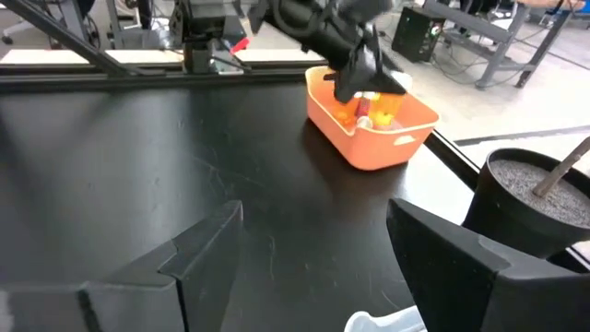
| range to the point at (x=86, y=162) (cm) | 38 |
| range the point at (x=569, y=112) to the point at (x=86, y=162) (cm) | 358 |
| depth difference (the point at (x=490, y=120) farther than the point at (x=180, y=20)) (cm) | 186 |
| depth order the point at (x=569, y=112) vs the point at (x=379, y=55) - farther | point at (x=569, y=112) |
| farthest of the point at (x=278, y=237) and the point at (x=32, y=94) | point at (x=32, y=94) |
| point-to-point distance the point at (x=490, y=120)–the point at (x=32, y=94) (cm) | 277 |
| estimated 3D distance, the point at (x=278, y=237) to the point at (x=379, y=55) (cm) | 25 |
